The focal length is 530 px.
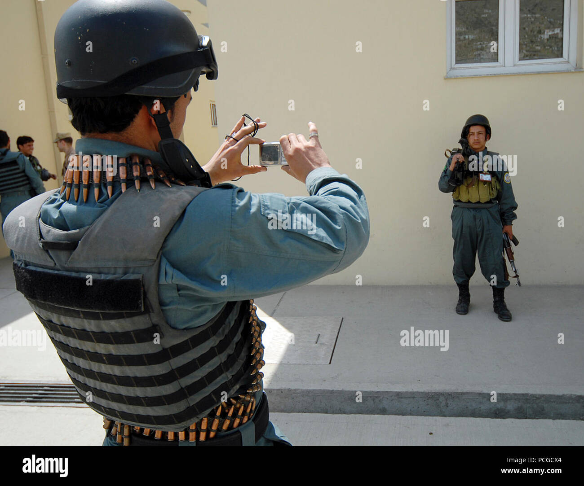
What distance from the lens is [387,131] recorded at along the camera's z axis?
18.4ft

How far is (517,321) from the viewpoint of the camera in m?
4.69

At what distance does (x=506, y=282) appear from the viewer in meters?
4.79

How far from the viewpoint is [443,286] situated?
5.73 m

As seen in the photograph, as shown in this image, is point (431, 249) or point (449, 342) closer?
point (449, 342)

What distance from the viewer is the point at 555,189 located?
17.7 ft

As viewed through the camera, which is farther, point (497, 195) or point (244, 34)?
point (244, 34)

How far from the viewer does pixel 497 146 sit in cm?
540

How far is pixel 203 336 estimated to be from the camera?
129 centimetres

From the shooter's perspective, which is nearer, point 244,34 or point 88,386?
point 88,386

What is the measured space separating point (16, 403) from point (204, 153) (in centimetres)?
1198

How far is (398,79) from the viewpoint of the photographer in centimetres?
550

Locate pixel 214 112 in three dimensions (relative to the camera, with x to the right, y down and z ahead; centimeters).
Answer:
(-235, -399, 1603)

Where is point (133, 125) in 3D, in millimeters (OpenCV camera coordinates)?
(-391, -289, 1291)

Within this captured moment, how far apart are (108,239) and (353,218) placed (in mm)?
553

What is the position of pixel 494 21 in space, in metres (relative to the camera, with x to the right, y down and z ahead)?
(2.06, -2.25, 5.33)

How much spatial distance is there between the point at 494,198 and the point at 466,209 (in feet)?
0.87

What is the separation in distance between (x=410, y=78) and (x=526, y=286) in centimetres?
252

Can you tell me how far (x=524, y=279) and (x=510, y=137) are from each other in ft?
4.97

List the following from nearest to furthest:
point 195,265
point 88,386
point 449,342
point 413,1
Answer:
1. point 195,265
2. point 88,386
3. point 449,342
4. point 413,1

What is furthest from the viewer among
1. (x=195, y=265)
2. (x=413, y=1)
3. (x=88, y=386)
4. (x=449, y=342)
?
(x=413, y=1)

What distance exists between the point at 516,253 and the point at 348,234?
490 cm

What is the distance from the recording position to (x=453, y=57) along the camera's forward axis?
17.8ft
